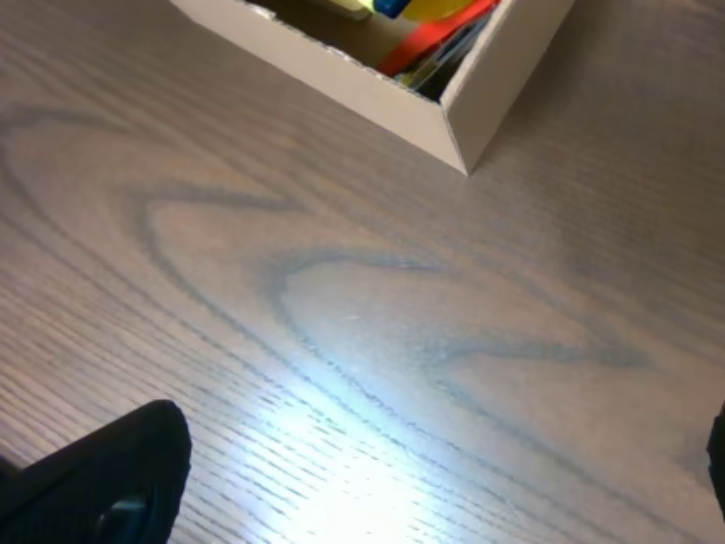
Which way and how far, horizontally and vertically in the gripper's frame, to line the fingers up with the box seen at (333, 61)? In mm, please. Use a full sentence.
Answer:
To line the gripper up with the box seen at (333, 61) in its own frame, it should move 43mm to the left and 48mm up.
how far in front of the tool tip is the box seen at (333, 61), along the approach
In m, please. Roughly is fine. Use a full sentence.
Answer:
The approach depth from the fingertips to the box seen at (333, 61) is about 0.15m.
